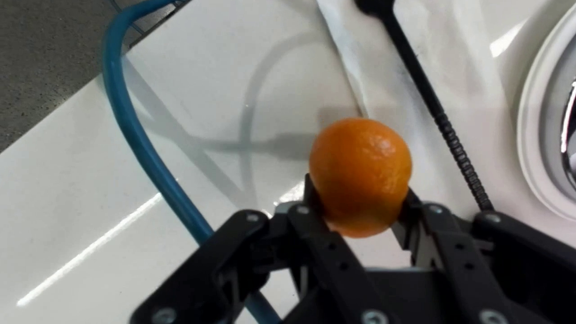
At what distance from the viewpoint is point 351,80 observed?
178mm

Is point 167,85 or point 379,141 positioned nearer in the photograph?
point 379,141

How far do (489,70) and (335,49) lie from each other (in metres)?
0.088

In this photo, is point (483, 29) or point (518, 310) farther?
point (483, 29)

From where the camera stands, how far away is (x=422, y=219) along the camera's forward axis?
125 millimetres

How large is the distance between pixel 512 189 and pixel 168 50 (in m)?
0.214

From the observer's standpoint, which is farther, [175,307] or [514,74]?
[514,74]

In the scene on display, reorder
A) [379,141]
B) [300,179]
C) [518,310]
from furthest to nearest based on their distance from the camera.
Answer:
[300,179], [379,141], [518,310]

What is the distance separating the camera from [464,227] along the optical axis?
12.4 centimetres

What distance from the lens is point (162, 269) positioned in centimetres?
19.7

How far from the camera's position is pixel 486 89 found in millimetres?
185

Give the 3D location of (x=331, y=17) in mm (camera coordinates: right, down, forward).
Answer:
(20, -74, 167)

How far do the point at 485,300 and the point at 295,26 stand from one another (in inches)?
5.65

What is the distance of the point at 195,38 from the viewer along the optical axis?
0.165 m

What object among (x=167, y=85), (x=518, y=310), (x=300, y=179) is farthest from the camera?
(x=300, y=179)

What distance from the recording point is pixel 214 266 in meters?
0.094

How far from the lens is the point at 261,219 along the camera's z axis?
0.389 feet

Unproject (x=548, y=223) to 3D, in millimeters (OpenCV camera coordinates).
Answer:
(166, 39, 214)

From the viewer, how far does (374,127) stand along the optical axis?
14.9 cm

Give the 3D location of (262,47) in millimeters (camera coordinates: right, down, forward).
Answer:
(-15, -59, 169)

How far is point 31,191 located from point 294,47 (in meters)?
0.161

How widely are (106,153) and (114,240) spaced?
0.051 meters

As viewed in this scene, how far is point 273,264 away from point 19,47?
1059 mm
